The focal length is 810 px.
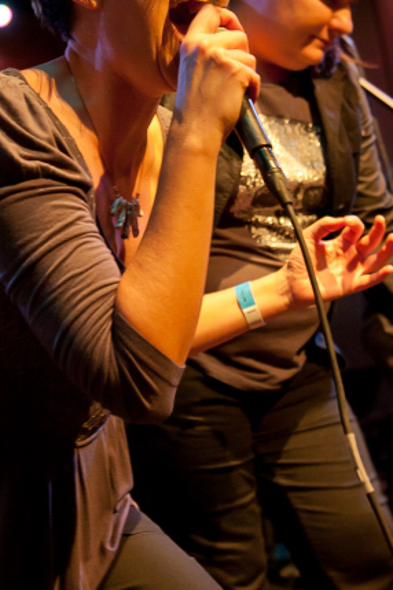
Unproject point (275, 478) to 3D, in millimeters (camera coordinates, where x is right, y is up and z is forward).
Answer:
(153, -355, 1607)

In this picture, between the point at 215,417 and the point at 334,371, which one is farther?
the point at 215,417

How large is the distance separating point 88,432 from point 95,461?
2.8 inches

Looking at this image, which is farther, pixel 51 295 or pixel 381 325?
pixel 381 325

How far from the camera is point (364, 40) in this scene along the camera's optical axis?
4.40 meters

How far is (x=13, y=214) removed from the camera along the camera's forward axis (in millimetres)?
872

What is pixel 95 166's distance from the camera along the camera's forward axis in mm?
1084

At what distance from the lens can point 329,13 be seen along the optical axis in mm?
1682

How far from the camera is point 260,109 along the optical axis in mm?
1675

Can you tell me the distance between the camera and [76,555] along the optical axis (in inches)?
40.0

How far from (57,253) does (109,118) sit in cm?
30

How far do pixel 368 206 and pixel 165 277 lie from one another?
1.05 meters

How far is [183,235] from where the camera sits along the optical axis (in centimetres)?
89

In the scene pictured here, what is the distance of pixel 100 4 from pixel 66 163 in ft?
0.88

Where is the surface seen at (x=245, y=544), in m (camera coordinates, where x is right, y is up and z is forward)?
(0.09, -0.47, 1.56)

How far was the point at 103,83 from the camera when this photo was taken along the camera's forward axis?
1.08m

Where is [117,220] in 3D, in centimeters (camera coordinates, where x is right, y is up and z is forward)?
(-11, 11, 114)

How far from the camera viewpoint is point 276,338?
1562mm

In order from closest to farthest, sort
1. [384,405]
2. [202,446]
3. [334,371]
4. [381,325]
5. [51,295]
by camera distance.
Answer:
[51,295]
[334,371]
[202,446]
[381,325]
[384,405]

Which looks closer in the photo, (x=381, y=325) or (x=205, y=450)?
(x=205, y=450)

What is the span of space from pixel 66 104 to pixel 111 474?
20.1 inches

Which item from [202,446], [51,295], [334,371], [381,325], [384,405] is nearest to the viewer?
[51,295]

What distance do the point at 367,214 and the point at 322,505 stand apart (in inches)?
25.4
